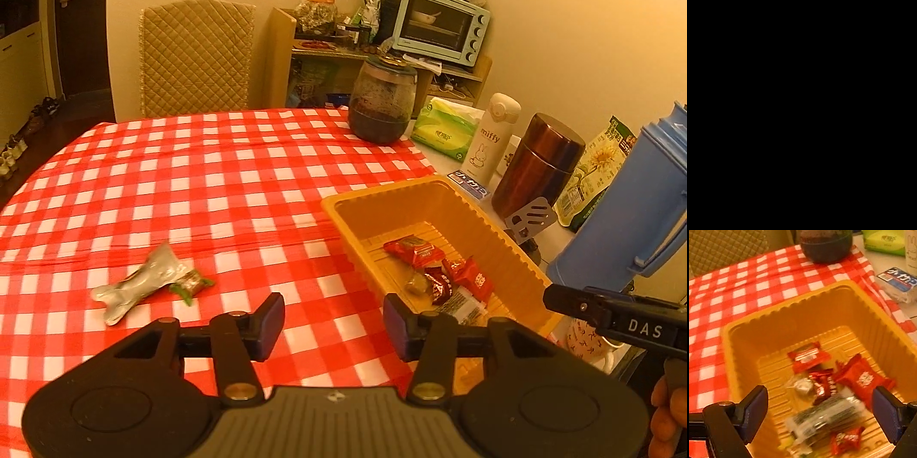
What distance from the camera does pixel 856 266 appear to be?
0.561 meters

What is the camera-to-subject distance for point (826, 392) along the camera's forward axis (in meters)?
0.329

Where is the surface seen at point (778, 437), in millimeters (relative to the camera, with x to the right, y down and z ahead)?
(-30, 112, 312)

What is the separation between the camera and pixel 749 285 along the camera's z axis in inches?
23.55

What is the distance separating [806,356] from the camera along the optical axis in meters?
0.353

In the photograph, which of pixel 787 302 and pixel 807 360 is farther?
pixel 787 302

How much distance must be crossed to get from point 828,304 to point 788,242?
1.136 metres

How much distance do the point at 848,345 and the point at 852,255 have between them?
11.48 inches

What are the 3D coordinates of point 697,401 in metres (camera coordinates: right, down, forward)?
(-0.162, 0.090, 0.388)

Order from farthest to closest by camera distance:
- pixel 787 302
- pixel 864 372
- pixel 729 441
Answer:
pixel 787 302 → pixel 864 372 → pixel 729 441

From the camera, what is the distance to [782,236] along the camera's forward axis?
140.8 cm

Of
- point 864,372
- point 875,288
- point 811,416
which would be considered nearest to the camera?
point 811,416

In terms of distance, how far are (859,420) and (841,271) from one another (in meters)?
0.357

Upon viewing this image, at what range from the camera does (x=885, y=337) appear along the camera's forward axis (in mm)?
328

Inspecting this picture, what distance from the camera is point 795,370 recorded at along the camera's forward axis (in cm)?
35.0

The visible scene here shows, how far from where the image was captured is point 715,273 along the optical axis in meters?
0.711

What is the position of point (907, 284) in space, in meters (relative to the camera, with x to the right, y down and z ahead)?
(0.177, -0.099, 0.426)

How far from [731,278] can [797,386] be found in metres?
0.423

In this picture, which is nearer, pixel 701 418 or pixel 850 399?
pixel 701 418

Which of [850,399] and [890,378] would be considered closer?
[850,399]

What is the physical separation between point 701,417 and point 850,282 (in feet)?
1.166

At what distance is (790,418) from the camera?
30.5 centimetres

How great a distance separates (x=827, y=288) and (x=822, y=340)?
0.081 m
